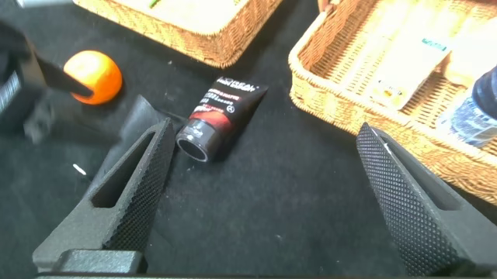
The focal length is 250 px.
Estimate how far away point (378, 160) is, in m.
0.097
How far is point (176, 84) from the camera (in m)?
0.369
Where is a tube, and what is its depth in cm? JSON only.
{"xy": [221, 113], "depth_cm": 29.5}
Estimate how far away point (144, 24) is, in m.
0.386
